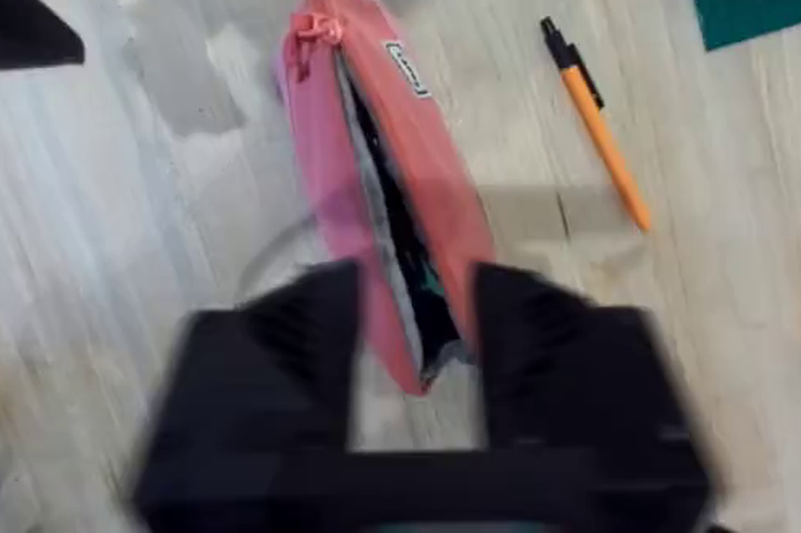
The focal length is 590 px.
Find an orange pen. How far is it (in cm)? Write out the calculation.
Pixel: (598, 121)
Edge pixels: (547, 18), (649, 228)
Size in pixels = √((649 - 547)² + (228 - 18)²) = 233 px
Actual size ≈ 14.5 cm
Distance = focal length · actual size / size in pixels = 590 · 14.5 / 233 = 36.7 cm
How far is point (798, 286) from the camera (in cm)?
38.3
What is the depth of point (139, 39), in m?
0.367
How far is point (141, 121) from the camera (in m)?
0.373
